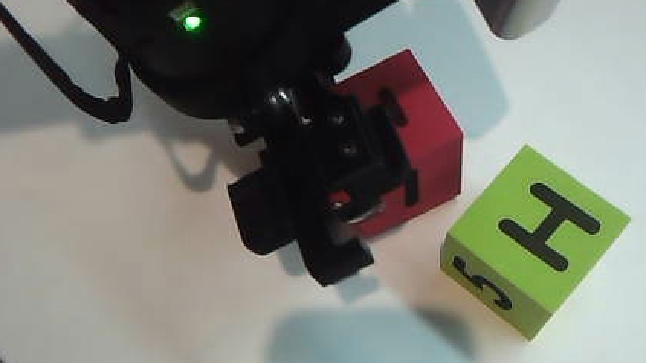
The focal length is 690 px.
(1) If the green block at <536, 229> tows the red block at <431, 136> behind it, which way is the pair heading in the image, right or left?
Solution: Right.
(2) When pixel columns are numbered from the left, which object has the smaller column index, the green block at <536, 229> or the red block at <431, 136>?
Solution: The red block.
